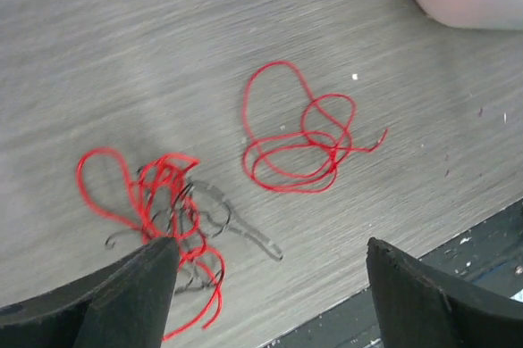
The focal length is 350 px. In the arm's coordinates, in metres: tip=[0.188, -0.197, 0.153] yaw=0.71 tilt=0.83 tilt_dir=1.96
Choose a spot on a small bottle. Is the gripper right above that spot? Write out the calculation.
Small bottle: at (518, 9)
Spot straight below the gripper: (217, 209)
Offset right in the picture ≈ 0.211 m
Offset up in the picture ≈ 0.150 m
Picture right, in the arm's axes = (cos(yaw), sin(yaw)) = (cos(0.71), sin(0.71)) = (0.758, 0.652)
Picture up, in the arm's axes = (-sin(yaw), cos(yaw)) = (-0.652, 0.758)
Move = offset right × picture right + offset up × picture up = 0.211 × (0.758, 0.652) + 0.150 × (-0.652, 0.758) = (0.062, 0.251) m
Goal = tip + move = (0.188, -0.197) + (0.062, 0.251) = (0.250, 0.054) m
Distance to move = √(0.062² + 0.251²) = 0.259 m
Lined up (within 0.02 m)? 0.259 ≥ 0.02, so no
